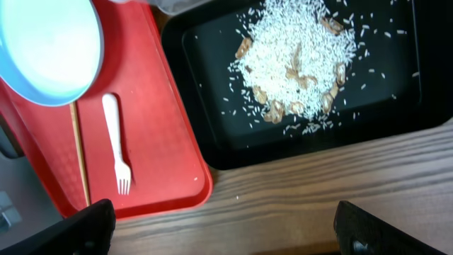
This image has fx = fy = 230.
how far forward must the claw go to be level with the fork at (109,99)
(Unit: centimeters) 24
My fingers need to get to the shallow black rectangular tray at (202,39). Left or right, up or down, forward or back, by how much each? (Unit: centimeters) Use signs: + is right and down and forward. [-3, -5, 23]
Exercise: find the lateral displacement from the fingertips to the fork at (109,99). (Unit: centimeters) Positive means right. -16
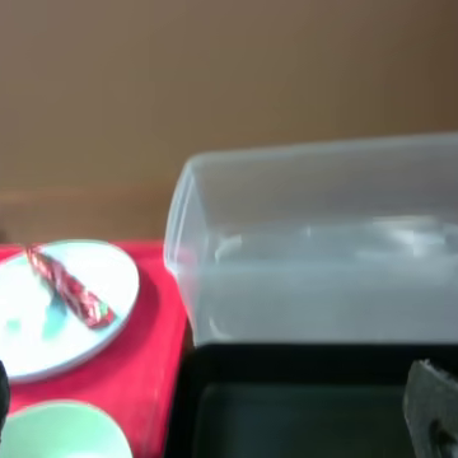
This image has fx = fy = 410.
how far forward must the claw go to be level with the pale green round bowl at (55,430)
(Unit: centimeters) 12
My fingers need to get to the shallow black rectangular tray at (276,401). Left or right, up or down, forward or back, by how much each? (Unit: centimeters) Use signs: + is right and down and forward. [5, 17, 15]
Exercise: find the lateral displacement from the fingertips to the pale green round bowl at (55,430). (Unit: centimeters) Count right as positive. -10
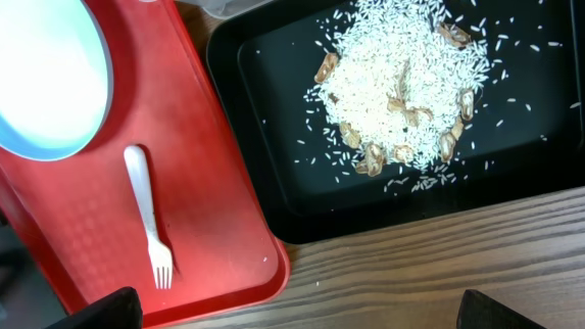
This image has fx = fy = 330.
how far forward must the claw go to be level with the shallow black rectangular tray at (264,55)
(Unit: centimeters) 23
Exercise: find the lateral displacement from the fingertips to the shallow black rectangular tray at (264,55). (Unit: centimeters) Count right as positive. -3
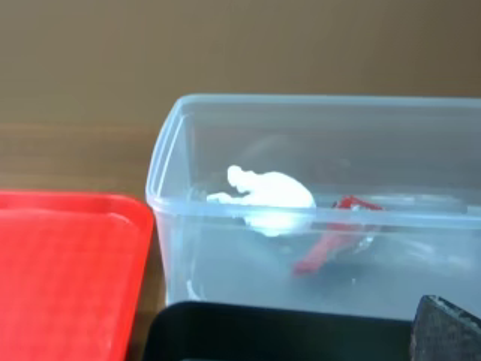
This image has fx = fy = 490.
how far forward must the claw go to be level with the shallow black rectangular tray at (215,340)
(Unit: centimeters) 15
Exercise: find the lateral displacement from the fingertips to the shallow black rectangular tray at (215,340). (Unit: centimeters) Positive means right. 2
